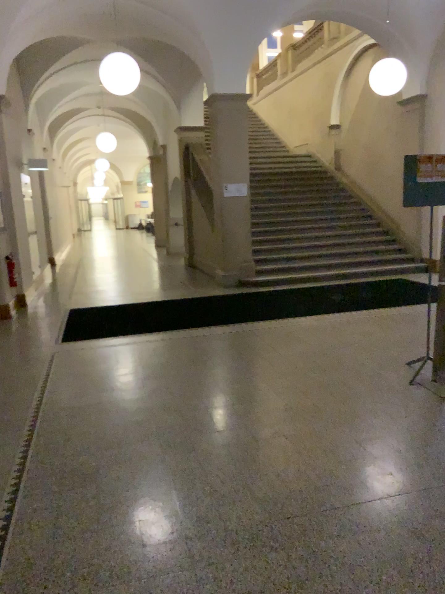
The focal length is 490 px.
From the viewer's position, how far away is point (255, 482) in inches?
106

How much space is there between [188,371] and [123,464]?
1.60 m

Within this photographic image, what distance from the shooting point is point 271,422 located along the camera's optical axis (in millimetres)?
3414

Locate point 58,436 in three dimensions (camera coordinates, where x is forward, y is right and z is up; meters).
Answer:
(3.35, -1.11, -0.99)

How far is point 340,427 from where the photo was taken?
3.29 meters

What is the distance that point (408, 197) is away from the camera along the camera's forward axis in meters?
3.88

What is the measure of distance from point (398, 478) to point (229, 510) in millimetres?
945

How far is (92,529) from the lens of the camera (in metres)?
2.37

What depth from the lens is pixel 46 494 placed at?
268 centimetres

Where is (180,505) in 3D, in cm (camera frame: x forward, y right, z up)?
(251, -21, -109)

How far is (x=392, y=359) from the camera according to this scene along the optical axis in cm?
450

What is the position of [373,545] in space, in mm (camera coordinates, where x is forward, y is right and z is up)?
(2188, 671, -1126)

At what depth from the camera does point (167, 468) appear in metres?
2.88

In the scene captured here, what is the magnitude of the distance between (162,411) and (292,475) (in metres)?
1.26

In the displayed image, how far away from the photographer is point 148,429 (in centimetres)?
339

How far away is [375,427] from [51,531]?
2.05 m

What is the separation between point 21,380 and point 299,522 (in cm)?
301
